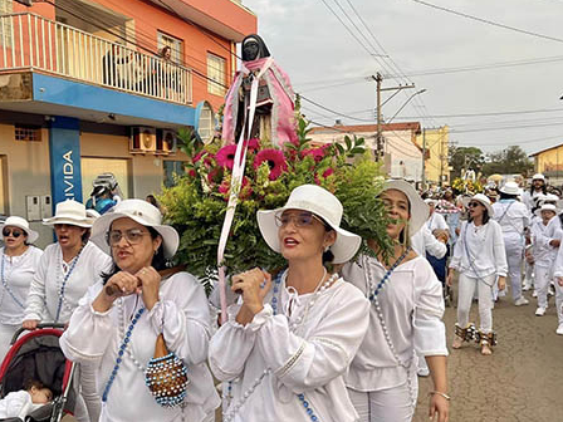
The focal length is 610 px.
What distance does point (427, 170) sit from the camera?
76233 millimetres

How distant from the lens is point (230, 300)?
2.98 metres

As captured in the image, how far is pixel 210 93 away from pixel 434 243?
1449 centimetres

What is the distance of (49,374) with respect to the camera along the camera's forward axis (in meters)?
4.36

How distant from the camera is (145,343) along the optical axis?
271cm

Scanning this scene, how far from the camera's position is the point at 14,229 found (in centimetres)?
533

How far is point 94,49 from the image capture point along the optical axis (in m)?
13.7

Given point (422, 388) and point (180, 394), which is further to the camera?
point (422, 388)

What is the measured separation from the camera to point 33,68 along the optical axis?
1156 centimetres

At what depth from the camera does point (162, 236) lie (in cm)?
289

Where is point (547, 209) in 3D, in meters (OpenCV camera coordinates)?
(4.74, -0.02, 11.01)

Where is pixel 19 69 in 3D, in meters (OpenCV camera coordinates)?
(-4.99, -2.68, 11.53)

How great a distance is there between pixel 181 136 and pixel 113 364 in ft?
3.76

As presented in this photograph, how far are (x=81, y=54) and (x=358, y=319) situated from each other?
12.5 meters

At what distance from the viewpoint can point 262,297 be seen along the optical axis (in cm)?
232

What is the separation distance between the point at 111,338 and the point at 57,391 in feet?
6.38

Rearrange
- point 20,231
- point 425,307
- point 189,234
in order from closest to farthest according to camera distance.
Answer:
1. point 189,234
2. point 425,307
3. point 20,231

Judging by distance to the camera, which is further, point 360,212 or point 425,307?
point 425,307

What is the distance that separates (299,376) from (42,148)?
42.4ft

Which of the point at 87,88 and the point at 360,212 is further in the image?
the point at 87,88

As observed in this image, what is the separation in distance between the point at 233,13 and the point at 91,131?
25.4 feet

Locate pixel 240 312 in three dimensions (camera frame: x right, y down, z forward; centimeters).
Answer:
(-16, 40, 234)

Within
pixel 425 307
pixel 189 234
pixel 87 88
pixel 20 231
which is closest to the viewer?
pixel 189 234
